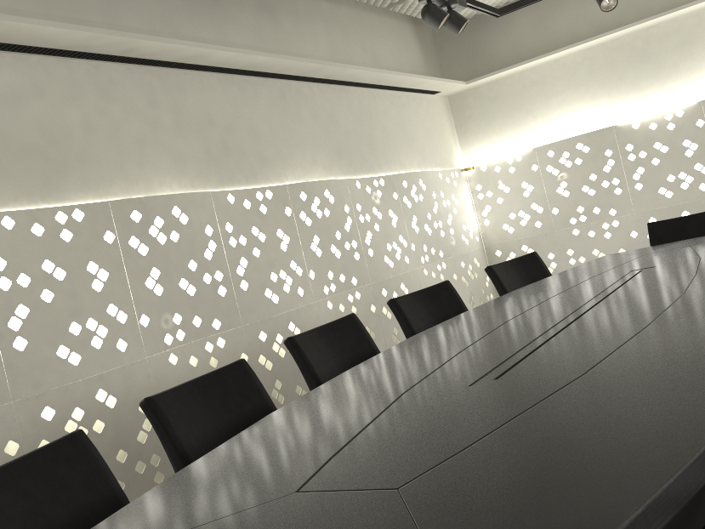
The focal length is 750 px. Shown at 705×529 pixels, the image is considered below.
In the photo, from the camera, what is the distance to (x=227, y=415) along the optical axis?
6.70ft

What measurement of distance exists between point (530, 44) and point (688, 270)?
3.67m

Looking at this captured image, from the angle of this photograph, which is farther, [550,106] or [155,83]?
[550,106]

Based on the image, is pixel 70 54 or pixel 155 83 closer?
pixel 70 54

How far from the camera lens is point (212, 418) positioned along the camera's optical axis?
6.54 ft

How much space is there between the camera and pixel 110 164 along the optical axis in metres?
3.17

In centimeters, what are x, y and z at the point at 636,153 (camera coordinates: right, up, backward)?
(202, 79, -533)

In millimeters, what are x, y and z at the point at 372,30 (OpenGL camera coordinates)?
(145, 1666, -5317)

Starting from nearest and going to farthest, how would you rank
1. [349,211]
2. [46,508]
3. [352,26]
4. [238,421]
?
[46,508] < [238,421] < [349,211] < [352,26]

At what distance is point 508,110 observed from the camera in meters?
5.92

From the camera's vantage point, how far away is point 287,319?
12.5ft

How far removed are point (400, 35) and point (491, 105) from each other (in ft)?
3.05

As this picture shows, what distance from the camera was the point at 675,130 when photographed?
5.18 m

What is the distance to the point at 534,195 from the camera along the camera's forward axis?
5.77 m

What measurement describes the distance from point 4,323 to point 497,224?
4.13 m

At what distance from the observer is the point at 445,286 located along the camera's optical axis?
3.31 meters

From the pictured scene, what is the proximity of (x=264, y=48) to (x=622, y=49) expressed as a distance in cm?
275

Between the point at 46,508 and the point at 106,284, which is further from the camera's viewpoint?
the point at 106,284

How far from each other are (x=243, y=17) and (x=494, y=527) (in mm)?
3739

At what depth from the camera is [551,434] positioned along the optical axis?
3.67 feet

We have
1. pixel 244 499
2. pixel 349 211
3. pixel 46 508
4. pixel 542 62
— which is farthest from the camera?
pixel 542 62

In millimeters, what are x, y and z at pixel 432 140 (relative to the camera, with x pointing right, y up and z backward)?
(616, 954, -5781)

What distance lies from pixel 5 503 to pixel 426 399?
81 centimetres
